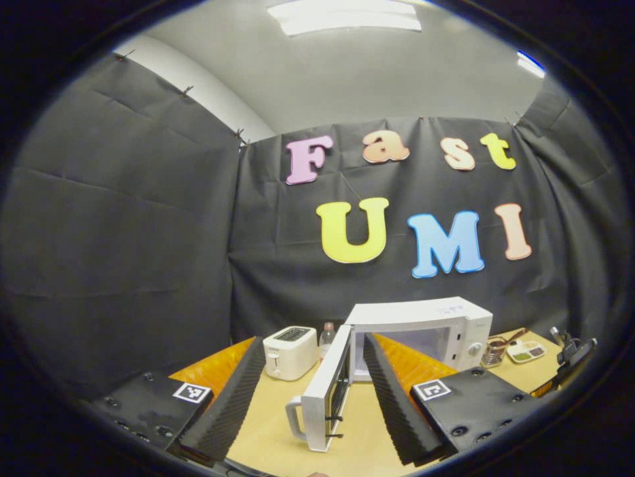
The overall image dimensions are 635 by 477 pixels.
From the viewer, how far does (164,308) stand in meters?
0.656

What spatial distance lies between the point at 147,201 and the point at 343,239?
911 mm

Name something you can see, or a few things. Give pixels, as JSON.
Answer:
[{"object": "pale wooden tabletop", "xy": [264, 437]}]

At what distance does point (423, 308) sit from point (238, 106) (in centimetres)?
271.8

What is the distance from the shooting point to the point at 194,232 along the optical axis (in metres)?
0.884

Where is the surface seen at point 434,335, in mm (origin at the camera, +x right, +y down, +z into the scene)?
(396, 367, 563)

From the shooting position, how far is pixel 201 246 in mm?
908

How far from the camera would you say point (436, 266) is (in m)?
0.833

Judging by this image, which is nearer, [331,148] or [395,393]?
[395,393]

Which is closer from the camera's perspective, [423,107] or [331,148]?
[331,148]

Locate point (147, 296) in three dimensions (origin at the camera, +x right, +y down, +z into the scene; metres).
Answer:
(-0.665, 0.255, 0.599)

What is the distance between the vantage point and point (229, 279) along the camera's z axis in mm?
1027

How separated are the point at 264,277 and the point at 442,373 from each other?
39.11 inches

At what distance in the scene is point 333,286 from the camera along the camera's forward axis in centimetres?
93.4

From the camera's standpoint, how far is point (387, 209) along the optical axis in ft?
3.168

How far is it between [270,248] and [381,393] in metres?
0.998

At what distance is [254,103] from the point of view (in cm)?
208.5

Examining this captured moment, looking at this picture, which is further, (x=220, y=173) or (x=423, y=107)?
(x=423, y=107)
